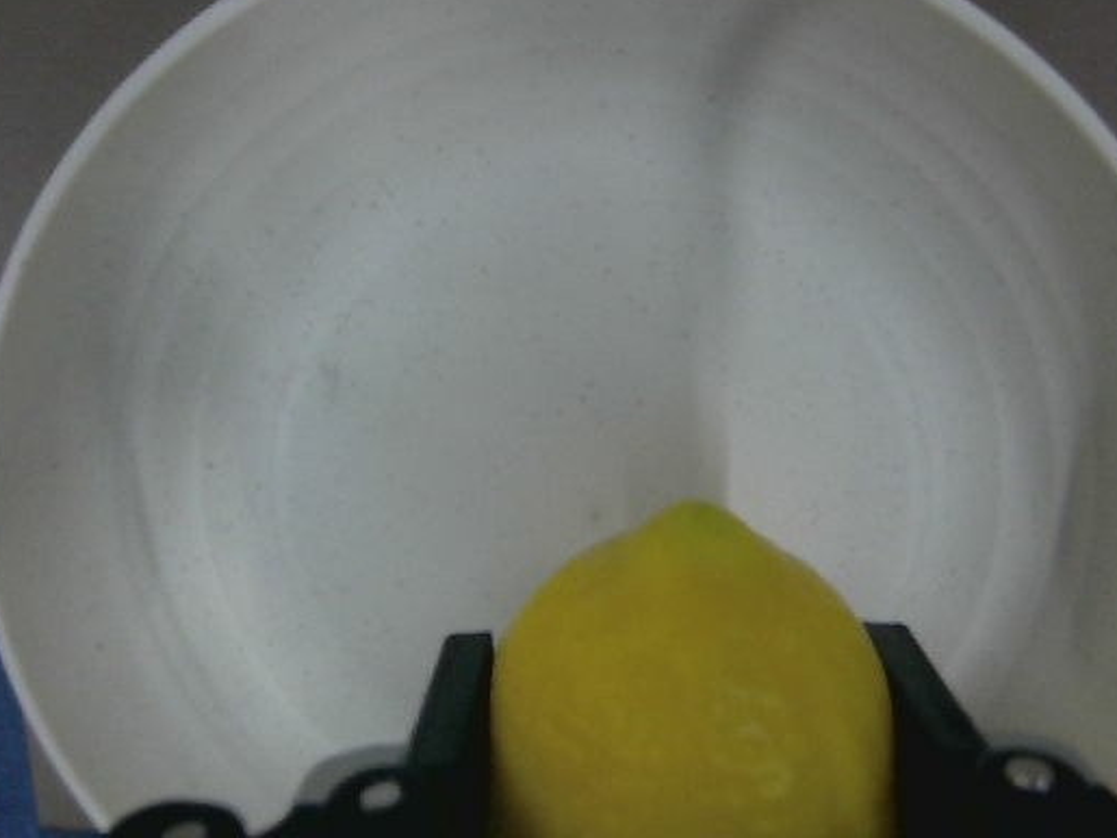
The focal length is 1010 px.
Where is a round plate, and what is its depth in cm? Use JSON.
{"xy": [538, 218], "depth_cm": 16.9}
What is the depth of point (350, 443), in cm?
18.0
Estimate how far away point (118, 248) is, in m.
0.159
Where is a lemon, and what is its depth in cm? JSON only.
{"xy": [692, 687], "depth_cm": 12.2}
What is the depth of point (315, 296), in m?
0.173
